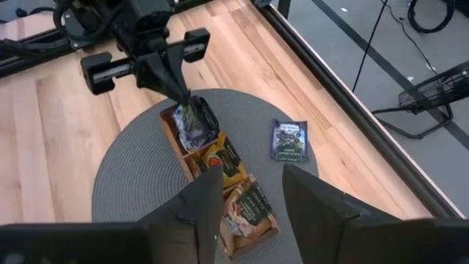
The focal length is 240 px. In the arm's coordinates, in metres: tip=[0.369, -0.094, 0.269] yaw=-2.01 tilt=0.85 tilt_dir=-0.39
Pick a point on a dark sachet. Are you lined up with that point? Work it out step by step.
Dark sachet: at (289, 142)
Where the gripper would land, going straight down: (250, 229)
Error right in the image ~ 0.071 m
Error up in the image ~ 0.144 m
Image right, in the arm's axes = (cos(yaw), sin(yaw)) = (cos(-2.01), sin(-2.01)) = (-0.425, -0.905)
Image up, in the arm's axes = (-sin(yaw), cos(yaw)) = (0.905, -0.425)
Move = error right * image right + error up * image up = 0.071 * (-0.425, -0.905) + 0.144 * (0.905, -0.425) = (0.100, -0.125) m
Target = tip + move = (0.369, -0.094) + (0.100, -0.125) = (0.469, -0.219) m
Distance to move = sqrt(0.100**2 + (-0.125)**2) = 0.160 m
Lined up (within 0.02 m)? 0.160 >= 0.02, so no
